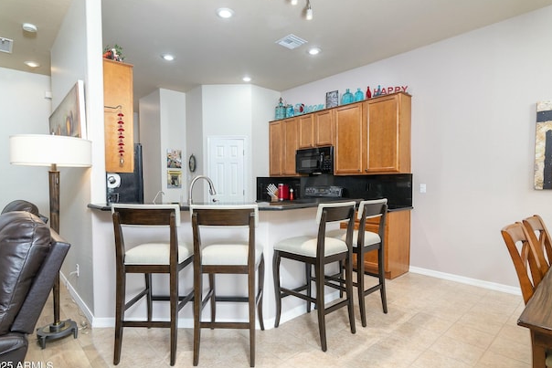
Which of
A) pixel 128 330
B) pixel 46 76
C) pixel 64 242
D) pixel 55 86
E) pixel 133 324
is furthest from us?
pixel 46 76

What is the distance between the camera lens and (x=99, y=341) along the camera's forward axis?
223 cm

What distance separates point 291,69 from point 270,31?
1.24m

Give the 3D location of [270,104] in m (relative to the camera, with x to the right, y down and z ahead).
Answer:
(-0.09, -1.49, 5.67)

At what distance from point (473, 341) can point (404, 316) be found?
54 cm

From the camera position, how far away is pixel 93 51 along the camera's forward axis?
2.52m

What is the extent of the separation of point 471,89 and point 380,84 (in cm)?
115

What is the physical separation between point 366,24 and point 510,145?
198 cm

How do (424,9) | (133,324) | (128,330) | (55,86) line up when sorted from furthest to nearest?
1. (55,86)
2. (424,9)
3. (128,330)
4. (133,324)

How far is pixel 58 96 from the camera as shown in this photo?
3620mm

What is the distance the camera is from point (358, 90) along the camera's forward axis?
4.32 m

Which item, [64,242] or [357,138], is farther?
[357,138]

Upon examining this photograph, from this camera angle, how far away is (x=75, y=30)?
9.22 ft

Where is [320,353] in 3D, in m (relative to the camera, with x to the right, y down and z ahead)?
(0.31, 1.17, 2.04)

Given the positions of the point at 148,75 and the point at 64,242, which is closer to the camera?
the point at 64,242

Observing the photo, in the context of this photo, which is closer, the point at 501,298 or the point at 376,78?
the point at 501,298

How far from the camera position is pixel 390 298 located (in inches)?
119

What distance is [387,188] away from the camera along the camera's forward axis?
4148 millimetres

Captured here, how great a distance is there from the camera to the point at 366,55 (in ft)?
13.2

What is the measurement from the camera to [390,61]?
4.11 m

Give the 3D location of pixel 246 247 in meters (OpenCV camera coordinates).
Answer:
(-0.19, 0.42, 1.98)

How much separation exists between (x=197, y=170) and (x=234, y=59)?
7.07 feet

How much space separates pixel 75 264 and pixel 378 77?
436 centimetres
